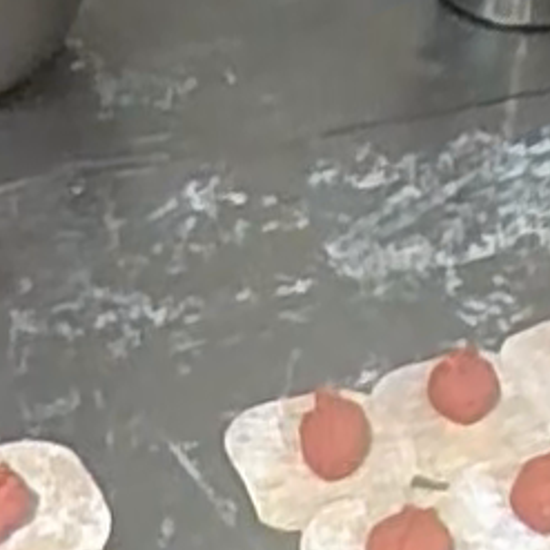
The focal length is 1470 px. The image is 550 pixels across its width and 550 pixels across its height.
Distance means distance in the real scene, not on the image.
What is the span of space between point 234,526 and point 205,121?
1.010ft

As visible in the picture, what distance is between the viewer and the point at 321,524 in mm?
626

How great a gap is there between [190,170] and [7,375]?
0.183 metres

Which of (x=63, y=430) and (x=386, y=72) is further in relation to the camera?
(x=386, y=72)

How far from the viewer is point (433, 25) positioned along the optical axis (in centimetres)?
98.6

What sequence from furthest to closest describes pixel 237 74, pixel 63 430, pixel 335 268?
pixel 237 74, pixel 335 268, pixel 63 430

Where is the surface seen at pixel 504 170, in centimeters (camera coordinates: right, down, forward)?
(12.9, -5.9, 82.5)

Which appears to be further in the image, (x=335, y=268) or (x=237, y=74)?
(x=237, y=74)

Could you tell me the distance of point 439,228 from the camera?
2.599ft

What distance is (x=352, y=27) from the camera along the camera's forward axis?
0.971 metres

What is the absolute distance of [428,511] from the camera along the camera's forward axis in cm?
61.6

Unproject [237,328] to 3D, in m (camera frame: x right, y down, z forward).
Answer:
(-0.019, 0.027, 0.729)

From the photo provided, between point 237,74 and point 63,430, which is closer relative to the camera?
point 63,430

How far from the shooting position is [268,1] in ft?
3.176

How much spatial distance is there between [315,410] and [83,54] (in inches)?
13.58

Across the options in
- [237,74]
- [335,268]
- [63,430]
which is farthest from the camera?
[237,74]

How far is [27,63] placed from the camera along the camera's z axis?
87.1cm

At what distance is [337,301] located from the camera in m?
0.746

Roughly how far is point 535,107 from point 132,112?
24.1 cm

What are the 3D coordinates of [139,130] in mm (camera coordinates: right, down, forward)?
(-77, -82, 853)

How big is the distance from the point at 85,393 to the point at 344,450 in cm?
12.5

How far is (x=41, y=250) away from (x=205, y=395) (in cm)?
13.7

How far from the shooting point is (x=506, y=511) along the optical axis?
63.3 cm
